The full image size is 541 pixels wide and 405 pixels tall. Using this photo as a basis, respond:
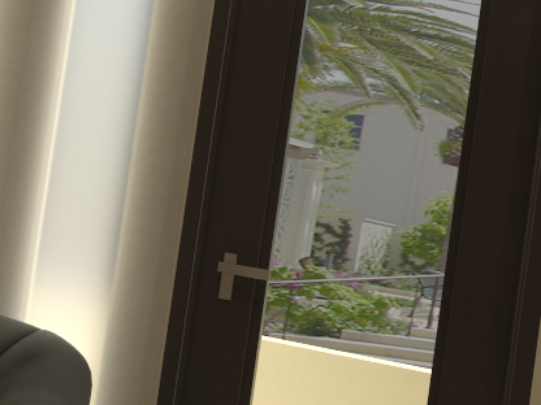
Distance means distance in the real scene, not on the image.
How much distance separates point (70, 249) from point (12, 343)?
360mm

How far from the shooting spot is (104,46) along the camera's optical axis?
337cm

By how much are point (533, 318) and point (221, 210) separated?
0.90 meters

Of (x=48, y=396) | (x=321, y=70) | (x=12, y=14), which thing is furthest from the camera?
(x=12, y=14)

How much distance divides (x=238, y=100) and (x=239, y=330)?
2.13 feet

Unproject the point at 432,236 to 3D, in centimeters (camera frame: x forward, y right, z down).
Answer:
(314, 44, 9)

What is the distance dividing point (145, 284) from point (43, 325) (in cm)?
35

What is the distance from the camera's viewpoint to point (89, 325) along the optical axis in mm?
3369

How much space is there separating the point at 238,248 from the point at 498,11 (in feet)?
3.18

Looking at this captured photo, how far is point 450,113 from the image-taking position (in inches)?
123

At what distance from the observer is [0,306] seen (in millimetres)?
3457

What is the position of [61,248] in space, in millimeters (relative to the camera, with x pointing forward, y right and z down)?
(3399, -615, 135)

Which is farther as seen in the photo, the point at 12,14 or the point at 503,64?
the point at 12,14

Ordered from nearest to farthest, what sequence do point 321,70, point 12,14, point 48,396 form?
point 48,396
point 321,70
point 12,14

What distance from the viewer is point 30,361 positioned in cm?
309

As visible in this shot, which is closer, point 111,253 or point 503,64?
point 503,64

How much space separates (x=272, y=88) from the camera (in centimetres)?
325

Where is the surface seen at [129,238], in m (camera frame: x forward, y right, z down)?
(3.33, -0.41, 0.10)

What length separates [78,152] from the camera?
339 cm

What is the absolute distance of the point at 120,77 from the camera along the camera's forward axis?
3.35 meters

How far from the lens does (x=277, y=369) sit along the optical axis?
3.27 meters

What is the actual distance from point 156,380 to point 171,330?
15 cm

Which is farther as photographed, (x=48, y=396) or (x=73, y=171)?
(x=73, y=171)
